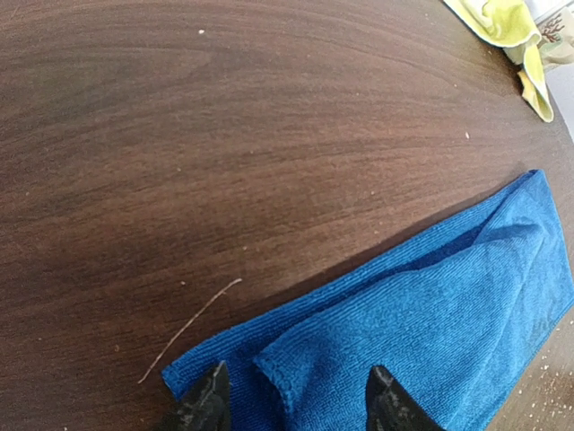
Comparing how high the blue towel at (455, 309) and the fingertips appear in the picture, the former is higher.
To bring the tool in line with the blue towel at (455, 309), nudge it right.
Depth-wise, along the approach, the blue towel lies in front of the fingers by 37 millimetres.
